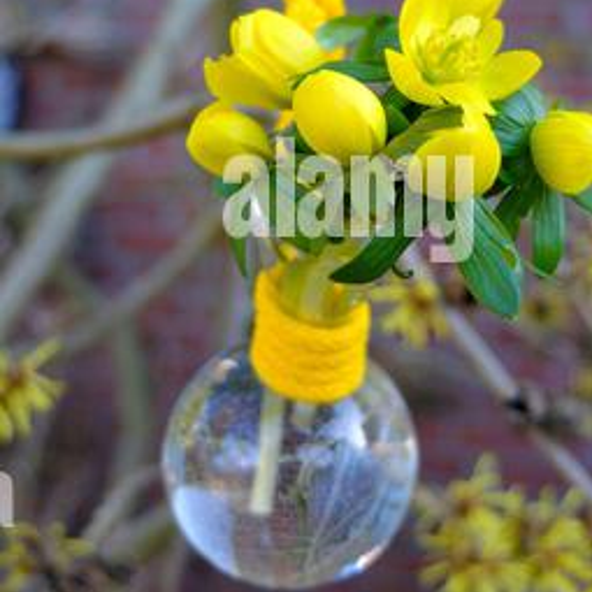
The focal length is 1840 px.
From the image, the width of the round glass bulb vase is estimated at 6.5 cm.
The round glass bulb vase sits 47.3 cm from the camera.
